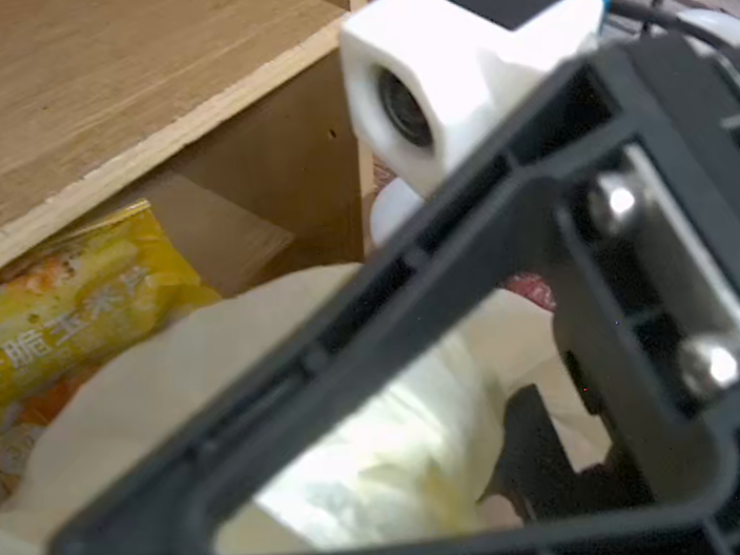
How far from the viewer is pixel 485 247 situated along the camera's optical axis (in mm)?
86

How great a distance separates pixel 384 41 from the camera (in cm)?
14.9

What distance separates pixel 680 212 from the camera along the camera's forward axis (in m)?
0.075

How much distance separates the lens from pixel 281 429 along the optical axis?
83 millimetres

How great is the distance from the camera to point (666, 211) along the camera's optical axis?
0.248 ft

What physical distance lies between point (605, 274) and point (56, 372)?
0.336m

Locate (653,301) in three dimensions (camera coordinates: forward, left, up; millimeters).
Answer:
(79, -33, -3)

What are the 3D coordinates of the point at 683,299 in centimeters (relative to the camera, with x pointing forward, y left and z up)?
(7.4, -3.5, -0.2)

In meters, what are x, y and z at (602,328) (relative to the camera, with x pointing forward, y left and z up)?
(0.079, -0.027, -0.006)

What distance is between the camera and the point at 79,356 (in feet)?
1.247

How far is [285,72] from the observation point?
317 mm

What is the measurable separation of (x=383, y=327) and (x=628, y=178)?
0.033 meters

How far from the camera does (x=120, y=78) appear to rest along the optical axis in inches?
11.74

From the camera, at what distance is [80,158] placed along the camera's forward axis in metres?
0.266

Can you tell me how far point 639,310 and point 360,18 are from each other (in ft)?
0.320
